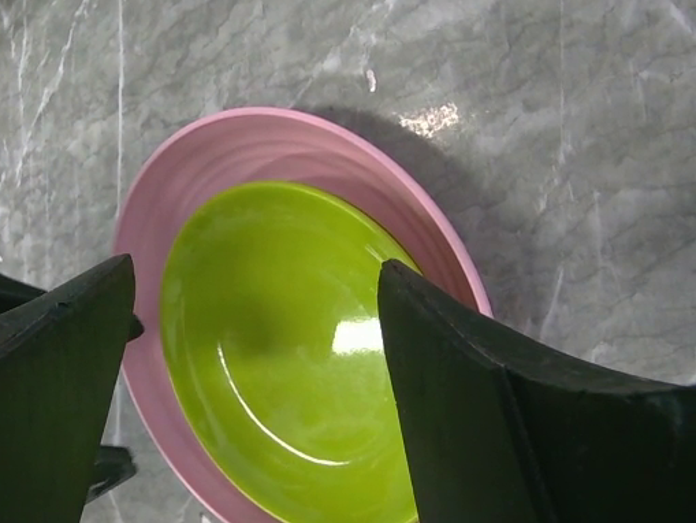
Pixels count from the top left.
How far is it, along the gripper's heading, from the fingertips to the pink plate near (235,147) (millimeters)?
94 mm

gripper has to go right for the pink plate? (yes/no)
No

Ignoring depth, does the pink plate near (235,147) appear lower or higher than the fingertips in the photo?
Higher

